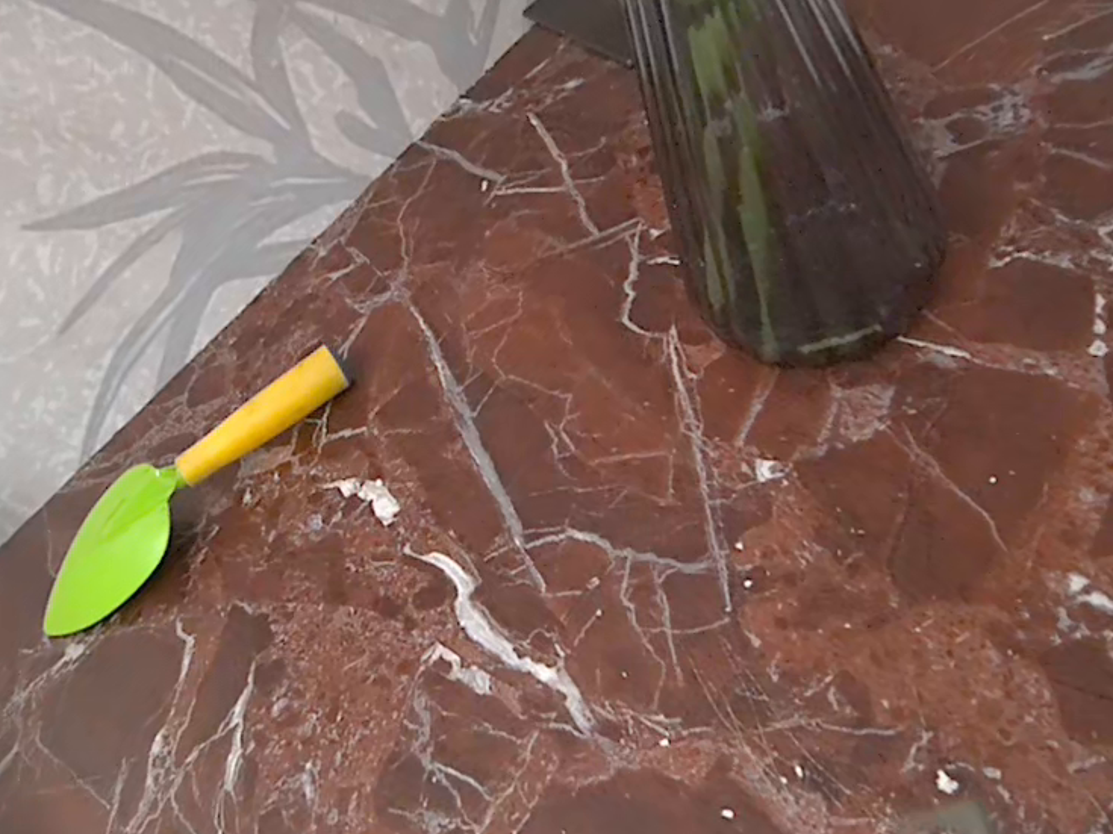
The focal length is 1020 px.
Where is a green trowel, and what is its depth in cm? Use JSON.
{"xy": [121, 539], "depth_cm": 54.8}
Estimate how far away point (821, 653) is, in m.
0.343
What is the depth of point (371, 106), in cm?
76.1
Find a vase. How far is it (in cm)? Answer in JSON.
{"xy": [807, 236], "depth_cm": 38.4}
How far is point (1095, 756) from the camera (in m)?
0.286
